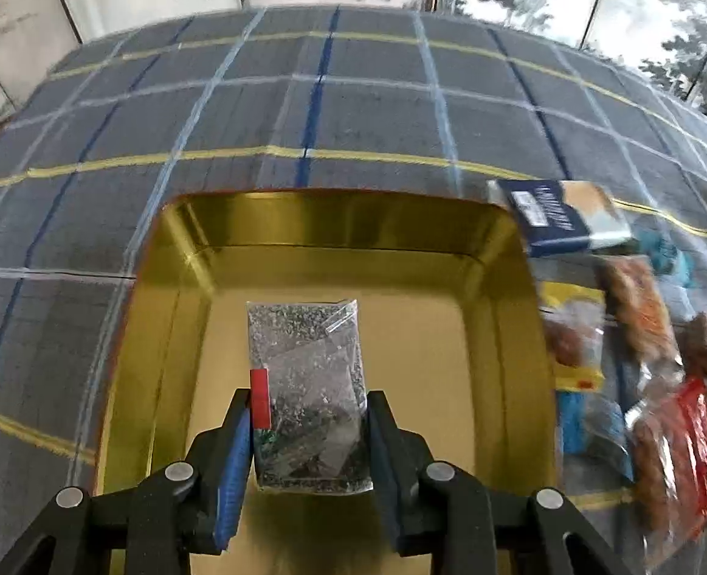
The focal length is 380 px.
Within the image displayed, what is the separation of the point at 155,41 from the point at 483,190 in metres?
0.457

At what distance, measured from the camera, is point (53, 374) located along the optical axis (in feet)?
0.552

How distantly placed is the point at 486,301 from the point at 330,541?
14.8 centimetres

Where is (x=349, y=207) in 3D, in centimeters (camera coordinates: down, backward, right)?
(-3.9, -18.0, -0.2)

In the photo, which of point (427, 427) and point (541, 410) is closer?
point (541, 410)

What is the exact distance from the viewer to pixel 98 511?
55 mm

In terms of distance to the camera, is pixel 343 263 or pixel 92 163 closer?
pixel 343 263

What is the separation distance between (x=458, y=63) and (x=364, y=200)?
0.278 metres

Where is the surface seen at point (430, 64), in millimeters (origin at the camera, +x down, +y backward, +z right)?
(-228, -332, 84)

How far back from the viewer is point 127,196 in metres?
0.234

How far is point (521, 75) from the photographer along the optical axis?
34.2cm

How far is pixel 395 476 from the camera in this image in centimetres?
7.4

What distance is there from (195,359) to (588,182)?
0.977ft

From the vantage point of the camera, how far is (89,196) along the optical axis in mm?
235

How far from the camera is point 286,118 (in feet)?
0.903

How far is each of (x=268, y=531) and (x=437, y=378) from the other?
0.366ft

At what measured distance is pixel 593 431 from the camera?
0.508 ft

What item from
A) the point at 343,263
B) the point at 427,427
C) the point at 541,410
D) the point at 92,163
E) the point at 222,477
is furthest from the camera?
the point at 92,163

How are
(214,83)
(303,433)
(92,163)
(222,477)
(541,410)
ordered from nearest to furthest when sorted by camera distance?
(222,477) < (303,433) < (541,410) < (92,163) < (214,83)

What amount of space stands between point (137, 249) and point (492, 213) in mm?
212

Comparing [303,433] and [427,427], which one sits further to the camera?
[427,427]

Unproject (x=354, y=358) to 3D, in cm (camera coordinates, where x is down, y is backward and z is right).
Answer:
(2.1, -11.1, 0.1)

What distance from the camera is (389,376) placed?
18.1cm
